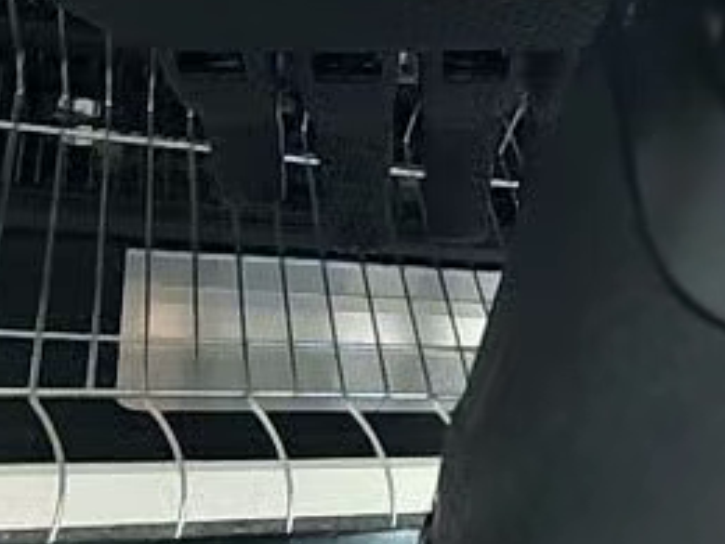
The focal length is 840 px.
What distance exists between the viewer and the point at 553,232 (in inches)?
2.82

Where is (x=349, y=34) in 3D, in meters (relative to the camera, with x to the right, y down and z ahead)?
(-0.001, -0.022, 0.078)

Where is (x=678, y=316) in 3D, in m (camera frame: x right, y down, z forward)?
(0.025, 0.003, 0.065)

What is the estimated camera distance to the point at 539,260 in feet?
0.242

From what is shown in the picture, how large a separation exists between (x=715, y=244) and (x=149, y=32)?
0.052 meters

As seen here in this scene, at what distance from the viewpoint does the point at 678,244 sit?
0.063m

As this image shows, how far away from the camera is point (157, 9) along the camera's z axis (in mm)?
73

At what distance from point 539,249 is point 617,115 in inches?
0.58

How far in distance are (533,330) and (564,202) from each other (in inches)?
0.52

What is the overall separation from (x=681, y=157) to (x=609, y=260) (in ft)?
0.035

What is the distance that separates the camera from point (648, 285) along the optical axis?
66 mm

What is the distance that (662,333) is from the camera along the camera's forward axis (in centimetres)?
6.7

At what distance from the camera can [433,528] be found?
0.103 meters

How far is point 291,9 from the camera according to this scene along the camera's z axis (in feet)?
0.242

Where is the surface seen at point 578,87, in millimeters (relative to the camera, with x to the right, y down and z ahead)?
(18, -15, 67)

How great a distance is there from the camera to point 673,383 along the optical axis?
68 millimetres

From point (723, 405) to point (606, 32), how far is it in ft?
0.104
